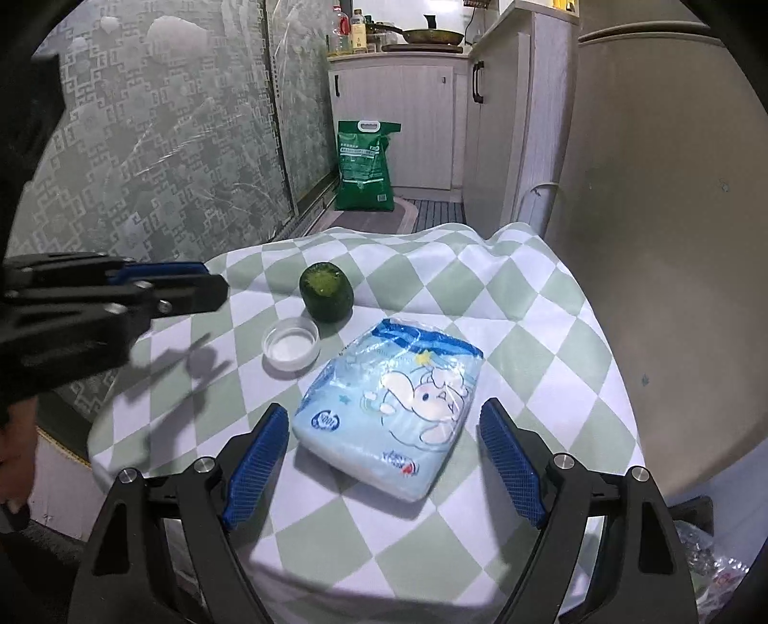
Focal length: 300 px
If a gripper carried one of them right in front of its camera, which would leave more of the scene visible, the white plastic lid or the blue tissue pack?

The white plastic lid

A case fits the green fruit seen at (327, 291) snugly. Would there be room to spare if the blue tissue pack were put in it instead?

No

